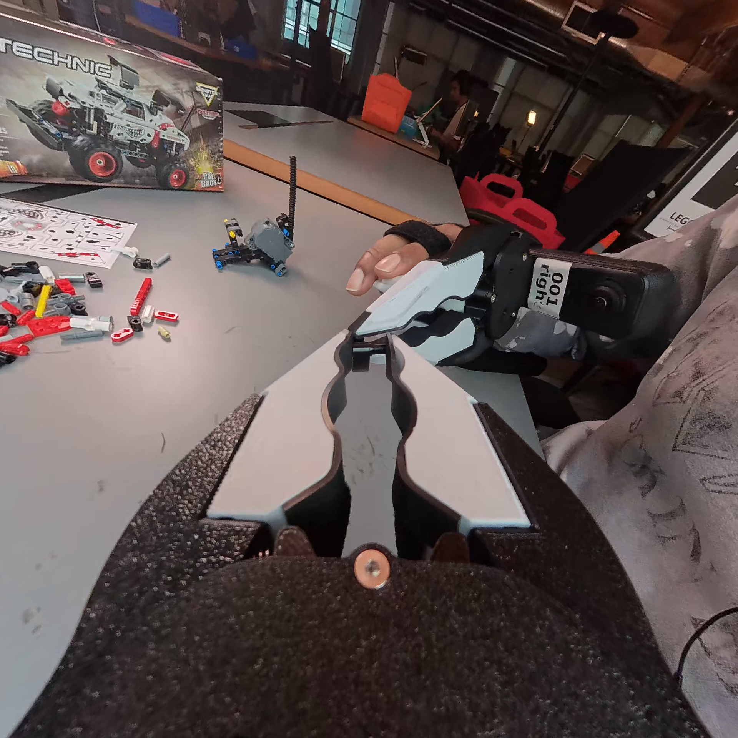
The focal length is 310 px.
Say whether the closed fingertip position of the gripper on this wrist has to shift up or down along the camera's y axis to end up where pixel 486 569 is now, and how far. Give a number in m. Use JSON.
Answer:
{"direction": "down", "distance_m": 0.048}

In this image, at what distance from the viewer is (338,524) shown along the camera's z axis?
194mm

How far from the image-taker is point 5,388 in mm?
191

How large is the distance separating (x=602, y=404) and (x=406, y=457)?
2.005 m

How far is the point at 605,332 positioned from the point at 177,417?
0.284m

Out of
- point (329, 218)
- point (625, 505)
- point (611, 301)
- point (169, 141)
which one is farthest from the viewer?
point (329, 218)

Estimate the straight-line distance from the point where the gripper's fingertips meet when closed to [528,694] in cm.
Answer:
12.8

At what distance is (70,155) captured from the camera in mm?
359

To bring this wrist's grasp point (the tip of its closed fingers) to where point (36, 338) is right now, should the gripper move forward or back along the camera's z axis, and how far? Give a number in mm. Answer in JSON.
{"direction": "forward", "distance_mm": 68}

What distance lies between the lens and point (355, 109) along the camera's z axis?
305.4 cm

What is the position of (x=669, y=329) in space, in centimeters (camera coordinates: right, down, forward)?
(27.1, -3.6, 28.0)

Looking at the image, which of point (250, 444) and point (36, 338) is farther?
point (36, 338)

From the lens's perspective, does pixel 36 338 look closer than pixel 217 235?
Yes

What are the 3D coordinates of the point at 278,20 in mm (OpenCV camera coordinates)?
(-1060, -4097, 3641)

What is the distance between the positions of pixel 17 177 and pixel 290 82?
440.1cm

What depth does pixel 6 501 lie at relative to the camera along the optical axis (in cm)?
15.4

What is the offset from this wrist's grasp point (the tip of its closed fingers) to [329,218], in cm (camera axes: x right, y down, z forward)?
(-7.4, -26.5, 42.3)

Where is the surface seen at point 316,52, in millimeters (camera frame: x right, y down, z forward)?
(-485, -2946, 2885)

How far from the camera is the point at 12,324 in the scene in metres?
0.221

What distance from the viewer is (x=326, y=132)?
108.4 cm

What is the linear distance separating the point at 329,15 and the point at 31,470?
20.755 ft

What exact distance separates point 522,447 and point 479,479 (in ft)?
0.055

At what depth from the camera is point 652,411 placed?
0.755 ft

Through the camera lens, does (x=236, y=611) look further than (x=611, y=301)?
No

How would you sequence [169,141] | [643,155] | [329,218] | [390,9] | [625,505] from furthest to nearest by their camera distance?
[390,9] → [643,155] → [329,218] → [169,141] → [625,505]

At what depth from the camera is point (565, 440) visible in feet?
0.982

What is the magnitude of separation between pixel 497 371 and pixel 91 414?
14.87 inches
